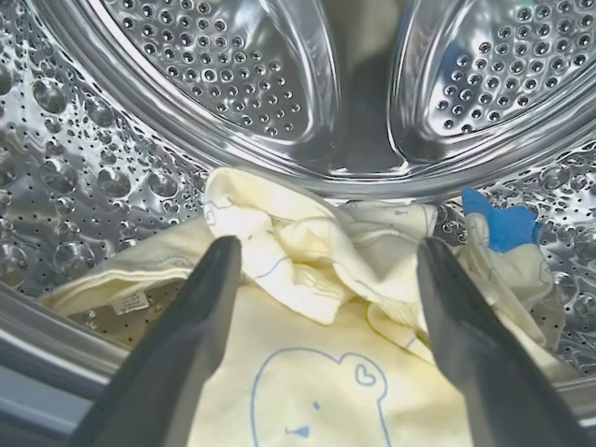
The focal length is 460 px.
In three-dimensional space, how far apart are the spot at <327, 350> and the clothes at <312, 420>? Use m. approx 0.03 m
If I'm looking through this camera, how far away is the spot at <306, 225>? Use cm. Approximately 22 cm.
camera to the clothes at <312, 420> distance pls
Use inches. It's roughly 6 in from the lens.
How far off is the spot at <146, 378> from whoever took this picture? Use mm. I'd estimate 72 mm.
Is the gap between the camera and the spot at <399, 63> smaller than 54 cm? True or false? true
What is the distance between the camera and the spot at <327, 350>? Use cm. Depth: 19 cm.
